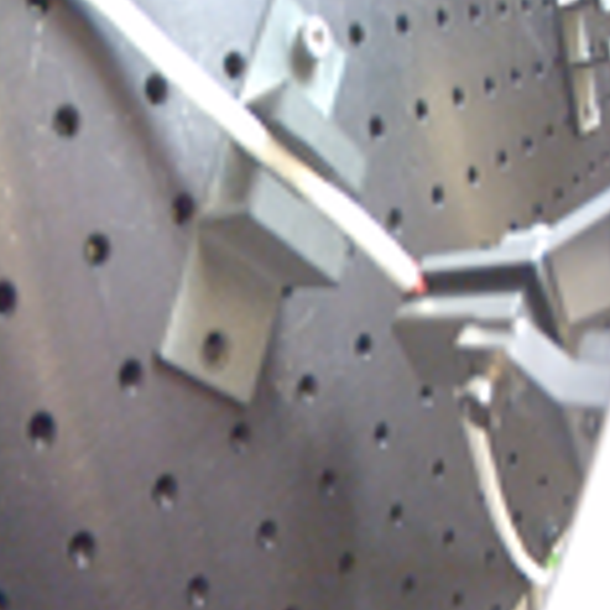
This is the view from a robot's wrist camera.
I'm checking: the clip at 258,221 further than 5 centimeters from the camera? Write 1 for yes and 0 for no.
1
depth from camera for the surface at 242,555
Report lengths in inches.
5.9 inches.
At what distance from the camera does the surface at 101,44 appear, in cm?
12.3 centimeters.
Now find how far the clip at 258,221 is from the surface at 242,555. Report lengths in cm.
7.4 centimeters.
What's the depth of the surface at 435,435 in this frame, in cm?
19.9 centimeters.
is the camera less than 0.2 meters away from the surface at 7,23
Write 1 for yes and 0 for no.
1
